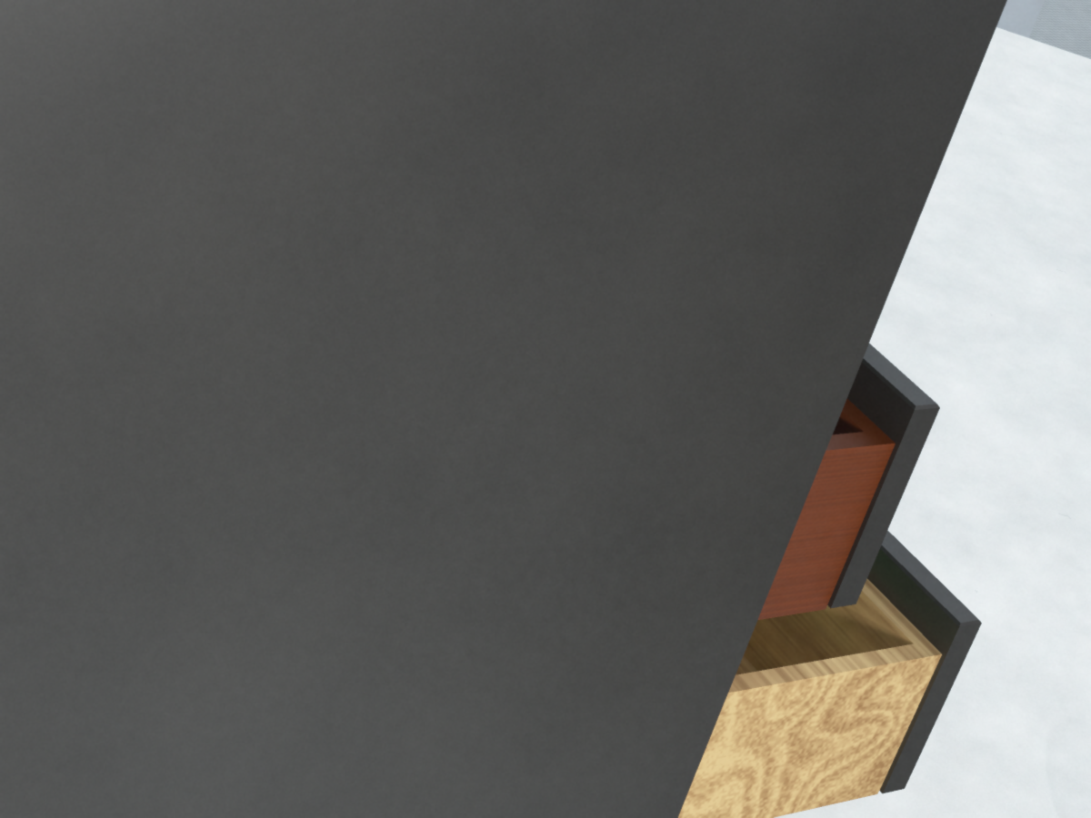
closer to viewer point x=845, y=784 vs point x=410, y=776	point x=410, y=776
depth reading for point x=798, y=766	84 cm
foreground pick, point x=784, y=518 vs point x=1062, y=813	point x=784, y=518
